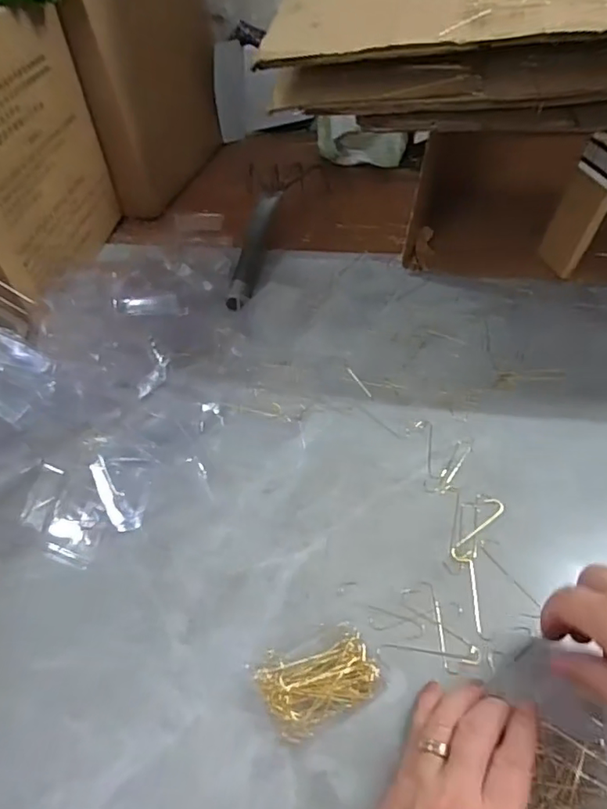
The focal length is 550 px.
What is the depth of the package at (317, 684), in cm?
35.2
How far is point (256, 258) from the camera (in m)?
0.65
